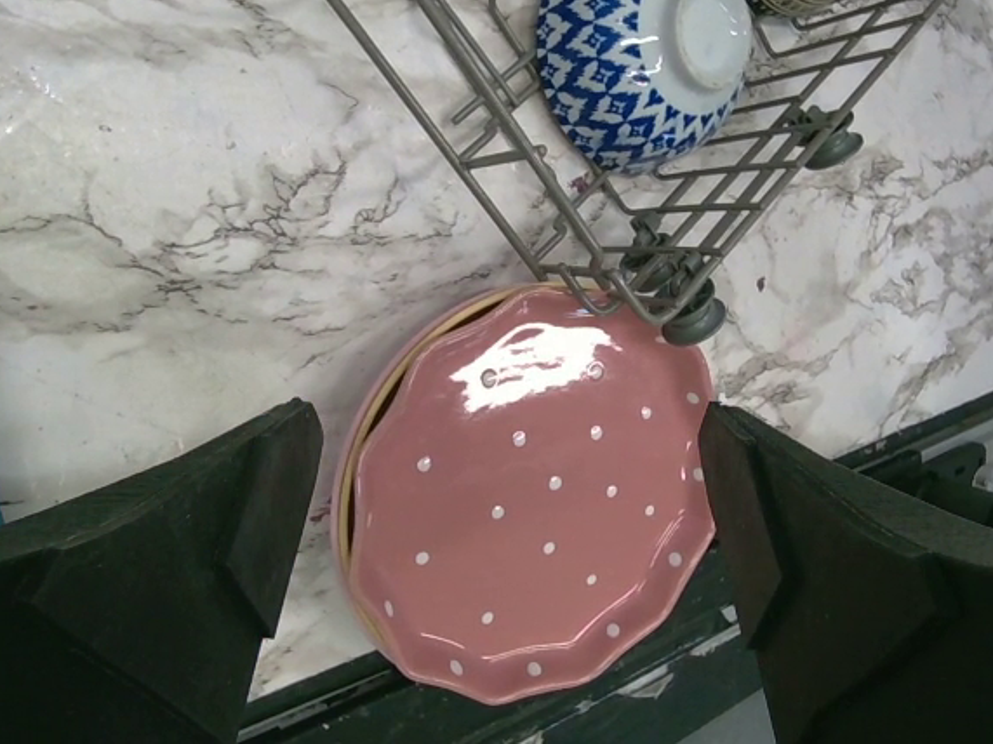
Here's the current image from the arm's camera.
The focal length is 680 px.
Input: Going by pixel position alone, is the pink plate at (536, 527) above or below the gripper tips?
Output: The pink plate at (536, 527) appears below the gripper tips in the shot.
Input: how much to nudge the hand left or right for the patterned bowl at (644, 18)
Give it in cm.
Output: About 5.2 cm to the right, I think.
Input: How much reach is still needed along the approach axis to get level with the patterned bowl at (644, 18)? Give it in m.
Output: 0.211 m along the approach axis.
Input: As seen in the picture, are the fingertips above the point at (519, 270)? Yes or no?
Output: No.
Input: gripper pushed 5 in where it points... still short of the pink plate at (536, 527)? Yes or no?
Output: no
